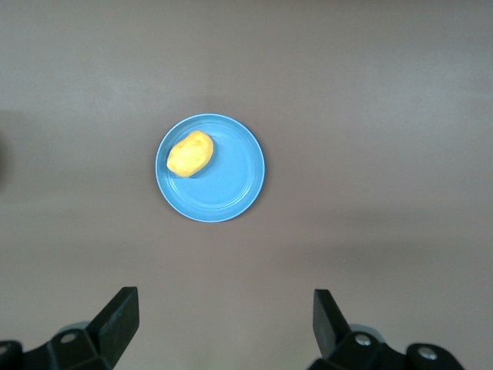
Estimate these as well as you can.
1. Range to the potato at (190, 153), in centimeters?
Its depth is about 51.1 centimeters.
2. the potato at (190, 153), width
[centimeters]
Best guess: 6.0 centimeters.
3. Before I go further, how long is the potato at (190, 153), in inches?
Estimated 3.5 inches.
